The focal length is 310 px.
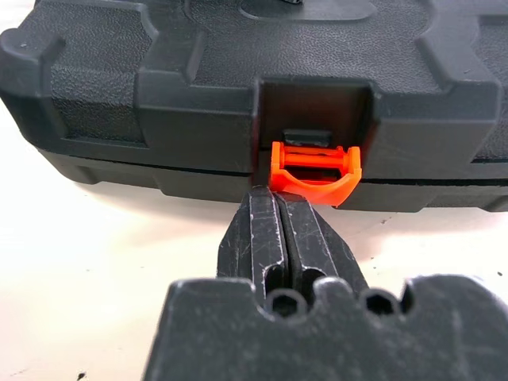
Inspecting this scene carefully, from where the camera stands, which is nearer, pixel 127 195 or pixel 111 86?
pixel 111 86

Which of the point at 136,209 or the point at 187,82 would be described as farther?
the point at 136,209

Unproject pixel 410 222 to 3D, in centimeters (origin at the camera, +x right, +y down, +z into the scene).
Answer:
(7.1, 1.6, 13.9)

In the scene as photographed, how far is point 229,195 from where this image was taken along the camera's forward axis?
0.424 feet

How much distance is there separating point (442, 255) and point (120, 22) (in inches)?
6.15

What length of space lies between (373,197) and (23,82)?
0.414ft

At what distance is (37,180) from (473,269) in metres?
0.20

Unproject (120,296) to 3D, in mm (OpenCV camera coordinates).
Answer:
(-51, 43, 122)

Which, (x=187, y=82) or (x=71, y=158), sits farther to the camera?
(x=71, y=158)

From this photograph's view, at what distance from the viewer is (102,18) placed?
11.3 cm

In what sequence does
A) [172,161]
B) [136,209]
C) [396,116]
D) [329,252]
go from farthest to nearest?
[136,209]
[172,161]
[396,116]
[329,252]

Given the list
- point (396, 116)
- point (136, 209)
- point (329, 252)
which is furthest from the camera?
point (136, 209)

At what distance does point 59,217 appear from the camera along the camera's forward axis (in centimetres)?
14.2

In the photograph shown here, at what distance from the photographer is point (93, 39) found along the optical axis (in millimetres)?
106

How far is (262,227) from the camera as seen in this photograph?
7.1 centimetres

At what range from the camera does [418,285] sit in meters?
0.04

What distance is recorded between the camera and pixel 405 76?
92mm

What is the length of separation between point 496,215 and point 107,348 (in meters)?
0.17

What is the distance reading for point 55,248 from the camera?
0.436 ft

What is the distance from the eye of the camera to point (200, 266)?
0.13 m

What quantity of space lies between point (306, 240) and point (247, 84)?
48mm

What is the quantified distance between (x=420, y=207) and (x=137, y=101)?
0.378ft

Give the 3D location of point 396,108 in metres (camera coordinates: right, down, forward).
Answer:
(0.041, -0.022, 0.088)
